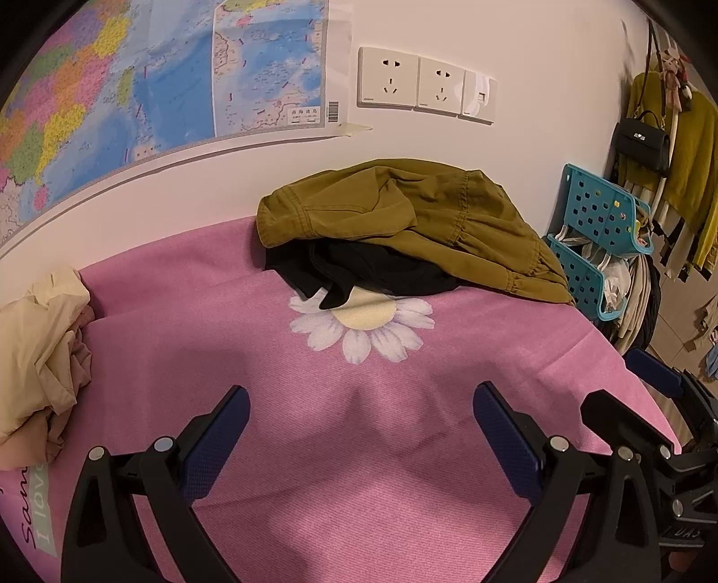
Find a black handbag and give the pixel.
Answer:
[641,141]

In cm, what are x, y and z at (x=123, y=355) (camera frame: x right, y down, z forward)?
(-24.1, 4.9, 20.4)

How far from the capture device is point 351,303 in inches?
10.42

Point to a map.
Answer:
(112, 80)

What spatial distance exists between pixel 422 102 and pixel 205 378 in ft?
1.346

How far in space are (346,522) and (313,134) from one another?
1.248 feet

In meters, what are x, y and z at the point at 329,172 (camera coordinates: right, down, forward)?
(-0.033, -0.154, 0.290)

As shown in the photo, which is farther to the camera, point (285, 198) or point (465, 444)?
point (285, 198)

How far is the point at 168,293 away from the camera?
0.282 metres

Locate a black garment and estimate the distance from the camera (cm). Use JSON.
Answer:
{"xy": [359, 269], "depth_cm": 25.8}

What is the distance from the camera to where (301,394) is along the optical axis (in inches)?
7.64

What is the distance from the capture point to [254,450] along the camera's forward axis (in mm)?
159

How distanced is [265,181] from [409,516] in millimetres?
374

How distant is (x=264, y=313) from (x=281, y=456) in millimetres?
138

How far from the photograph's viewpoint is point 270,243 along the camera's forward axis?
26.2cm

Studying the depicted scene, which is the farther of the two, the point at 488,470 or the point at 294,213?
the point at 294,213

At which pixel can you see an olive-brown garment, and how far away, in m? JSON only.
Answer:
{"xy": [413, 224], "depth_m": 0.270}

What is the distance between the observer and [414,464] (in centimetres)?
15.8

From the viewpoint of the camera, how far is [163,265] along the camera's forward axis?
0.996 ft

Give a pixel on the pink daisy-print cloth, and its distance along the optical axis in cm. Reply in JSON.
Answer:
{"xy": [359, 471], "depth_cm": 15.4}

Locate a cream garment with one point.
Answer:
[41,345]

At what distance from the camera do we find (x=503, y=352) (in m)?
0.226

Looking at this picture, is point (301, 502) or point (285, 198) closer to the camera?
point (301, 502)
